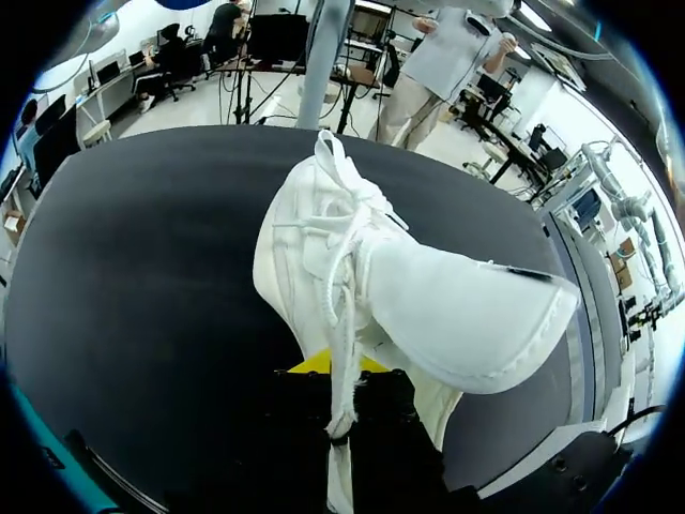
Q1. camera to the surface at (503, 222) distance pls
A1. 44.3 cm

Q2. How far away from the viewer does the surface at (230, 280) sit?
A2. 23.2 cm

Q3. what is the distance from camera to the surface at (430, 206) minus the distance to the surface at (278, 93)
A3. -156.0 cm

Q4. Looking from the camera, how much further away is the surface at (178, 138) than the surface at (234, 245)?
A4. 7.6 cm

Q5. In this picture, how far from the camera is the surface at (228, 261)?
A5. 24.1 cm

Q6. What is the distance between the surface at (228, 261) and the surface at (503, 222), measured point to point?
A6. 57.5 cm

